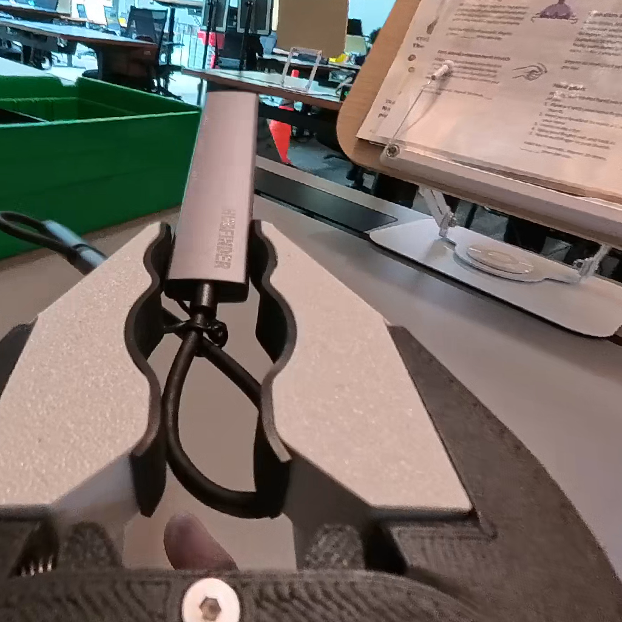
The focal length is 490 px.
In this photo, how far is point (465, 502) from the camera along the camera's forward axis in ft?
0.235

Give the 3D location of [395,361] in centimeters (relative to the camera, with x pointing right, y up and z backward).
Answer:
(1.3, -0.8, -9.1)

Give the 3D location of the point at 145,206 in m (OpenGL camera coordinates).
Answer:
(-0.166, 0.105, -0.455)

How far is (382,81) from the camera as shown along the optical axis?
0.468m

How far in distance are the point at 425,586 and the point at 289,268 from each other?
0.067m

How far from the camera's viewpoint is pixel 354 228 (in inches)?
22.39

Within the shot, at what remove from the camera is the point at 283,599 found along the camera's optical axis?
0.176ft

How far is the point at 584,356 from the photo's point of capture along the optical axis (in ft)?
1.371

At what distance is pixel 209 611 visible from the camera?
55mm

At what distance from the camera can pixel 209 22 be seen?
2.827 metres

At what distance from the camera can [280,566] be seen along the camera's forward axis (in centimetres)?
19.5

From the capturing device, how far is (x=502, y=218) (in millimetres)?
3547

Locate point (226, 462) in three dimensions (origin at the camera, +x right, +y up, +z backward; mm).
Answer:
(-41, -69, -229)
